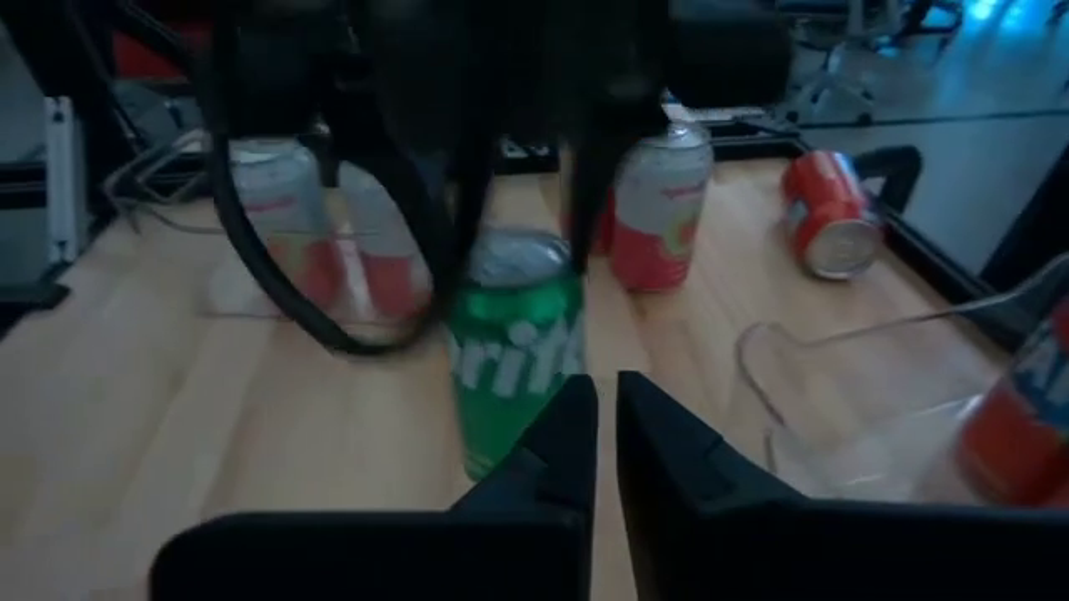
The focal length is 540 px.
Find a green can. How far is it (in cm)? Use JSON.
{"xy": [518, 348], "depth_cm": 22.3}
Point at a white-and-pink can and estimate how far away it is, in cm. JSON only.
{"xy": [665, 172], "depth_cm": 37.0}
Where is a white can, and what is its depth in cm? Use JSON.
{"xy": [391, 259], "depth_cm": 37.3}
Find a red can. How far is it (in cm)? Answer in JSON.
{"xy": [832, 224], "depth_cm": 41.4}
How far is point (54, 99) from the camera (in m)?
0.493
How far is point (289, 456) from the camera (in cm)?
32.5
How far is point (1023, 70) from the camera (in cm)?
336.9
